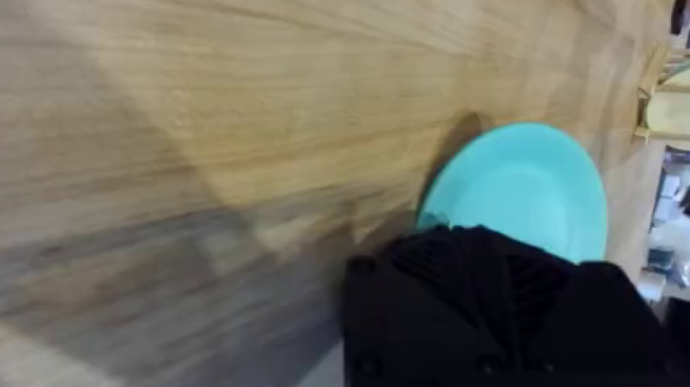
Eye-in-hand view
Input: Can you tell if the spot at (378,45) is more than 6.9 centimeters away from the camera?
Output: yep
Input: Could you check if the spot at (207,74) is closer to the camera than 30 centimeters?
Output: yep
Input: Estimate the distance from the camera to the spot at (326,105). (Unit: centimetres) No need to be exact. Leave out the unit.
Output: 14
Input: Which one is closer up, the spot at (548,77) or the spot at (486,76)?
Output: spot at (486,76)
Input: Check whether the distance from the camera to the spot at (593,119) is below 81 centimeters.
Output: yep
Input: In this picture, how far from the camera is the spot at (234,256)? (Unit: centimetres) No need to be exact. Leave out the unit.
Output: 12
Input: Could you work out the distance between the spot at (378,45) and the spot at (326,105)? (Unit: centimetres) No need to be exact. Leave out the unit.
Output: 3
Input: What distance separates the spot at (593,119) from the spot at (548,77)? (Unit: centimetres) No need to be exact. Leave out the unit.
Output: 15
